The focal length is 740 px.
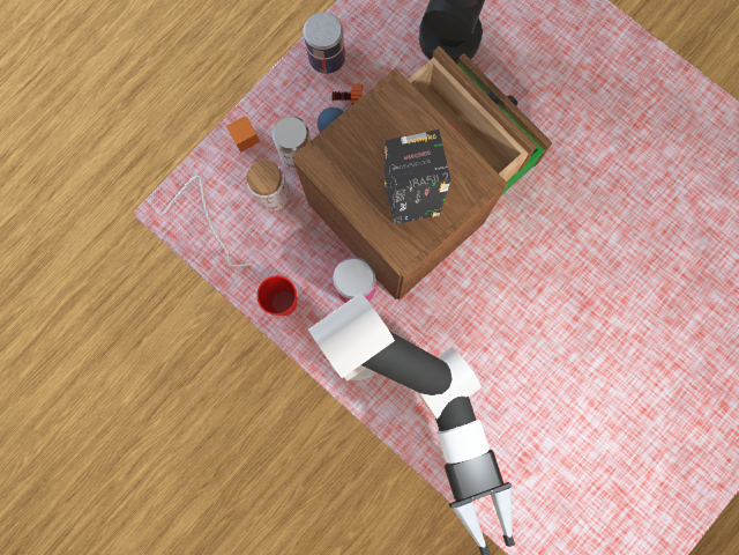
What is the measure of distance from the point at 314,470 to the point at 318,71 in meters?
1.187

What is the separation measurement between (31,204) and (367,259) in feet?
4.769

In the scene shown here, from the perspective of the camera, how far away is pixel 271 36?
7.773ft

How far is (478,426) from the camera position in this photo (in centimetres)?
116.4

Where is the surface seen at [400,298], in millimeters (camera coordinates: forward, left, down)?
(1380, -57, 40)

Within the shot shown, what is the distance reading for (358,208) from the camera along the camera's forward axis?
3.756 feet

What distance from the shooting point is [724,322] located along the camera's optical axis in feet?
4.507

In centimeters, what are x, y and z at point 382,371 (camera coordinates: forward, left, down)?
(105.5, -1.9, 13.4)

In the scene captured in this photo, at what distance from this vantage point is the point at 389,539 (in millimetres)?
2112

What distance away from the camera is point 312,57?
1408 millimetres

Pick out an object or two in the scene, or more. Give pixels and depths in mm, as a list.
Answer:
- jar [268,185]: 1307 mm
- cup [277,296]: 1387 mm
- can [325,42]: 1357 mm
- box [416,176]: 957 mm

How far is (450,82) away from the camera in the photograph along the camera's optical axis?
1216 millimetres

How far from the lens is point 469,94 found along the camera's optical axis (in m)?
1.209

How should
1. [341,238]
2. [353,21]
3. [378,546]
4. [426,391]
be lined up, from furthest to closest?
1. [378,546]
2. [353,21]
3. [341,238]
4. [426,391]

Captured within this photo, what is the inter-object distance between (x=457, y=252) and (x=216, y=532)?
48.08 inches

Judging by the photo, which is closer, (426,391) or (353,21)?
(426,391)

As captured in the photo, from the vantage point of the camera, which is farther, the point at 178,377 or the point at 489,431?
the point at 178,377

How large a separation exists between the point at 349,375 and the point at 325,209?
291 millimetres
